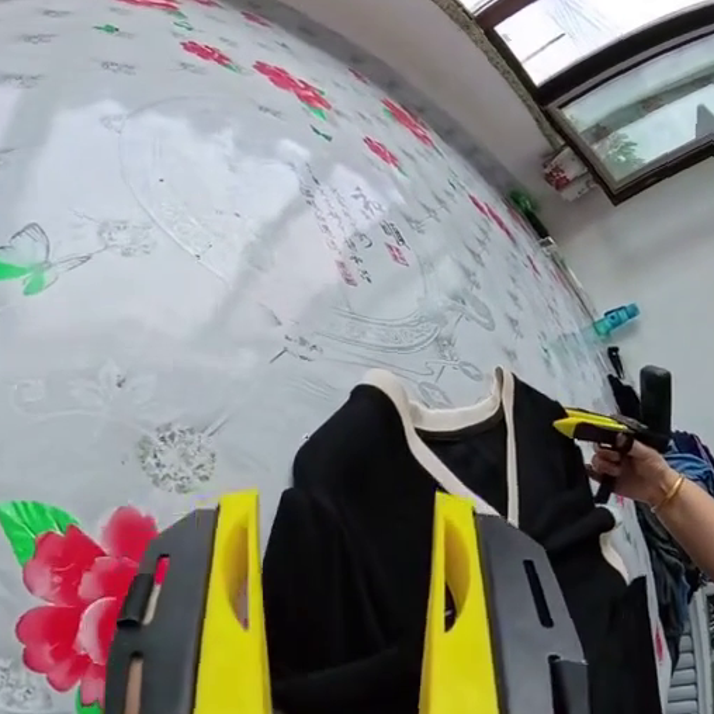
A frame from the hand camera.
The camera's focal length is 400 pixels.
Check which of the spot at pixel (461, 644) and the spot at pixel (302, 461) is farther from the camera.
=> the spot at pixel (302, 461)
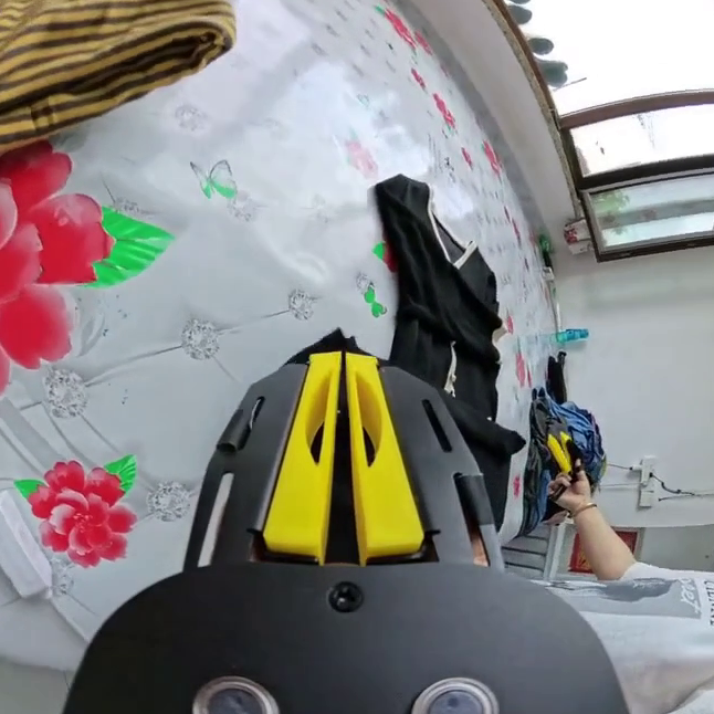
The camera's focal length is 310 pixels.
Check which of the spot at pixel (254, 520) and the spot at pixel (511, 421) is farther from the camera.
=> the spot at pixel (511, 421)
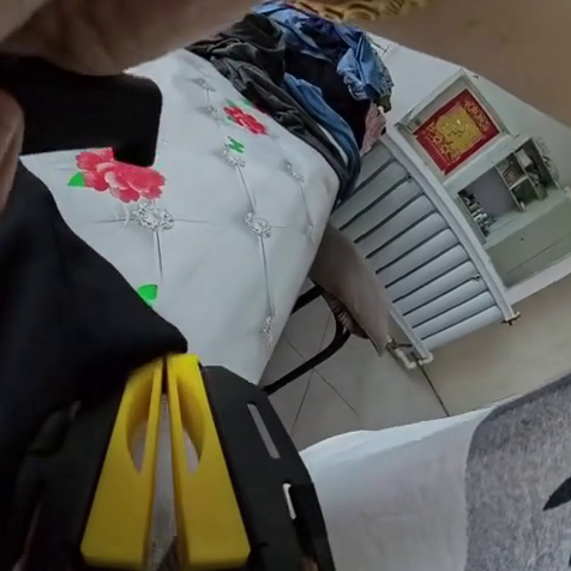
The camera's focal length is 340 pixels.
Check which of the spot at pixel (169, 115) and the spot at pixel (259, 518) is farther from the camera.
=> the spot at pixel (169, 115)
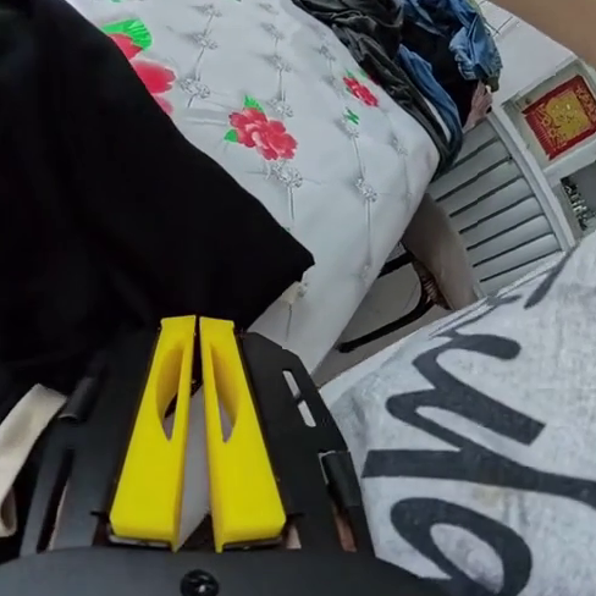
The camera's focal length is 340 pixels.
Check which of the spot at pixel (172, 114) and the spot at pixel (79, 159) is farther from the camera.
=> the spot at pixel (172, 114)
